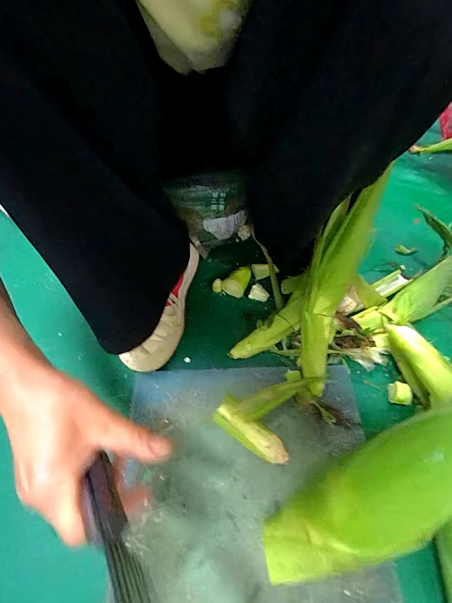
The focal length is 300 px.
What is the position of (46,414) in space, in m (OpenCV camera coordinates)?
(-0.119, 0.075, 0.193)

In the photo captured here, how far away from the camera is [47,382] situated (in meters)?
0.206

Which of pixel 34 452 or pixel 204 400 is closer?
pixel 34 452

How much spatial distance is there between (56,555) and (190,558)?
0.518 feet

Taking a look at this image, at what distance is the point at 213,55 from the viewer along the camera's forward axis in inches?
8.81

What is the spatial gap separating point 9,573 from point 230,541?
0.857ft

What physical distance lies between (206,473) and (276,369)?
167 mm

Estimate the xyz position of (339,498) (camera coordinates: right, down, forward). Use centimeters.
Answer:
(9.1, 15.7, 22.9)

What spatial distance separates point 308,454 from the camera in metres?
0.371

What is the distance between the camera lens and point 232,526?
1.085 feet

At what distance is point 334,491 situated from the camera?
0.234 meters

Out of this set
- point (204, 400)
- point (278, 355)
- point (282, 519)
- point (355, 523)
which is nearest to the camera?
point (355, 523)

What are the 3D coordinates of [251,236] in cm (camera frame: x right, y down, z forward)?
(4.9, -12.2, 57.5)

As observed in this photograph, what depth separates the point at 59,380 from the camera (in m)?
0.210

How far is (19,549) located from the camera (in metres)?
0.340

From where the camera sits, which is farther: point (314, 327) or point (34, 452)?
point (314, 327)

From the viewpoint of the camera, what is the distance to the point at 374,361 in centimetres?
44.1

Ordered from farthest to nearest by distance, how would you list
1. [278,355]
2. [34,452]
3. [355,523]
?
[278,355], [355,523], [34,452]

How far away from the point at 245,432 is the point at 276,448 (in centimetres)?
4.5

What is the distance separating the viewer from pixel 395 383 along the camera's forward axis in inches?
16.15

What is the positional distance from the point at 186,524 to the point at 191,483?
1.64 inches

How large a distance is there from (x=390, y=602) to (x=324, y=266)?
372mm
